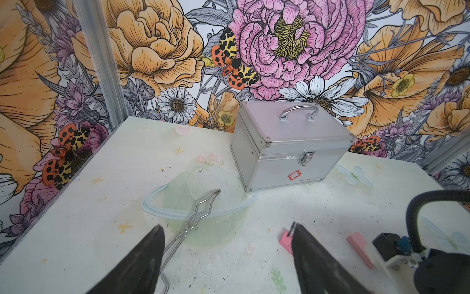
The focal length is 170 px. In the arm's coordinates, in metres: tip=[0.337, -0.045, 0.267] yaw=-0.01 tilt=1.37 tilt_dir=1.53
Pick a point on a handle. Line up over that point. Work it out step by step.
Handle: at (283, 116)
Where the gripper would land: below the picture
Error right in the picture: about 0.146 m
Error up in the picture: about 0.298 m
Picture right, in the arm's axes = (cos(yaw), sin(yaw)) = (cos(-0.01), sin(-0.01)) = (1.000, -0.010)
Picture up, in the arm's axes = (-sin(yaw), cos(yaw)) = (0.010, 1.000)
Move = error right * picture right + error up * picture up = 0.146 * (1.000, -0.010) + 0.298 * (0.010, 1.000) = (0.149, 0.297) m
New position = tip + move = (0.337, -0.045) + (0.149, 0.297) = (0.486, 0.252) m
Distance to move = sqrt(0.149^2 + 0.297^2) = 0.332 m
Lined up before moving (within 0.02 m)? 0.332 >= 0.02, so no
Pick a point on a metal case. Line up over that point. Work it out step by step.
Metal case: at (287, 147)
Where the gripper would land: below the picture
Error right in the picture: about 0.147 m
Error up in the picture: about 0.222 m
Picture right, in the arm's axes = (cos(yaw), sin(yaw)) = (cos(-0.01), sin(-0.01)) = (1.000, -0.010)
Picture up, in the arm's axes = (-sin(yaw), cos(yaw)) = (0.010, 1.000)
Move = error right * picture right + error up * picture up = 0.147 * (1.000, -0.010) + 0.222 * (0.010, 1.000) = (0.149, 0.221) m
New position = tip + move = (0.337, -0.045) + (0.149, 0.221) = (0.486, 0.176) m
Distance to move = sqrt(0.149^2 + 0.221^2) = 0.267 m
Lined up before moving (within 0.02 m)? 0.267 >= 0.02, so no
